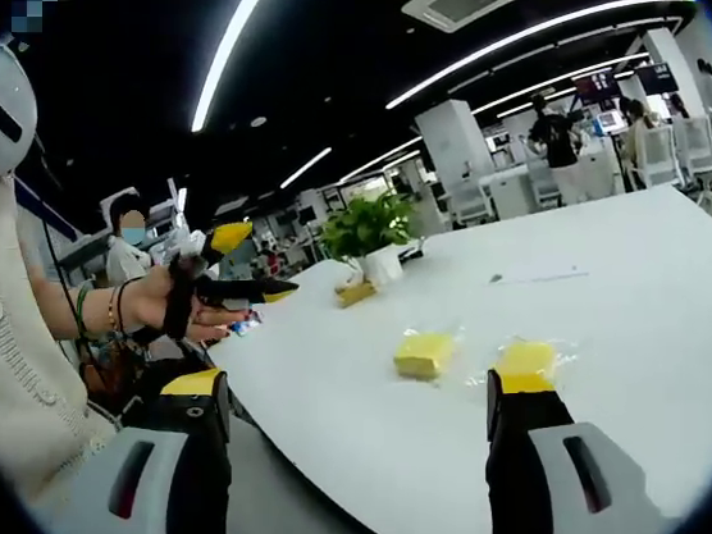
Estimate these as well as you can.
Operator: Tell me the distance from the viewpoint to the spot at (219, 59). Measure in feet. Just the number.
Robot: 4.7
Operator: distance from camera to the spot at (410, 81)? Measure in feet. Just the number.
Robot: 11.3
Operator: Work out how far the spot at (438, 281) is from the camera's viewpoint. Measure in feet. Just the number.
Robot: 2.6
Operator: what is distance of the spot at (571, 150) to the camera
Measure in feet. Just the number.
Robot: 6.2
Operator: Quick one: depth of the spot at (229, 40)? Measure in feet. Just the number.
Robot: 4.2
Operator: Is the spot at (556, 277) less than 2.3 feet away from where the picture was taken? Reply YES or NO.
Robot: YES
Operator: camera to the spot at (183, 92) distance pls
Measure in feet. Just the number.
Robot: 6.1
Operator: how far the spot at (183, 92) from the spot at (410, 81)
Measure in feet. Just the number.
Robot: 10.7
